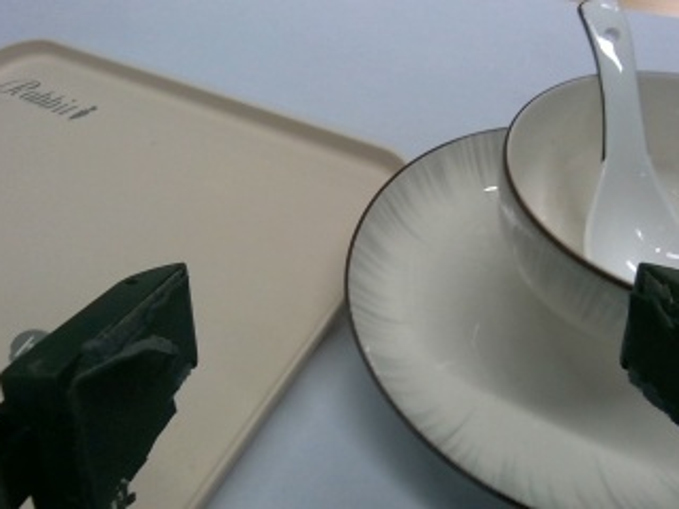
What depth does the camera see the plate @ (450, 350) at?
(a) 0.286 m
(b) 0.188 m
(b)
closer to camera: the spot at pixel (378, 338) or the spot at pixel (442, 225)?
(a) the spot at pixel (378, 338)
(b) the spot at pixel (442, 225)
(a)
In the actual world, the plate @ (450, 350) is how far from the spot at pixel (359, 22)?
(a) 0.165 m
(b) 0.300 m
(b)
